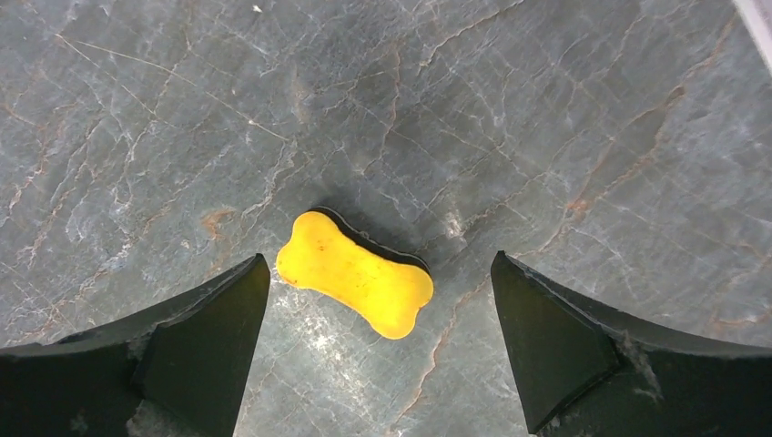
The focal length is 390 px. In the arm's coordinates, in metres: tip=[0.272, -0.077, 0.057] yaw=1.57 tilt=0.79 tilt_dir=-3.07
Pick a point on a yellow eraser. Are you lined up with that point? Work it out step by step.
Yellow eraser: pixel (376, 279)
Going straight down, the gripper lands at: (386, 246)
Error right in the image: about -0.004 m
Error up in the image: about -0.014 m
Image right, in the arm's axes = (cos(yaw), sin(yaw)) = (cos(1.57), sin(1.57)) = (0.001, 1.000)
Image up, in the arm's axes = (-sin(yaw), cos(yaw)) = (-1.000, 0.001)
Move = error right * image right + error up * image up = -0.004 * (0.001, 1.000) + (-0.014) * (-1.000, 0.001) = (0.014, -0.004) m
Goal = tip + move = (0.272, -0.077) + (0.014, -0.004) = (0.286, -0.081) m
Length of the move = sqrt(0.014^2 + (-0.004)^2) = 0.015 m
Lined up (within 0.02 m)? 0.015 < 0.02, so yes
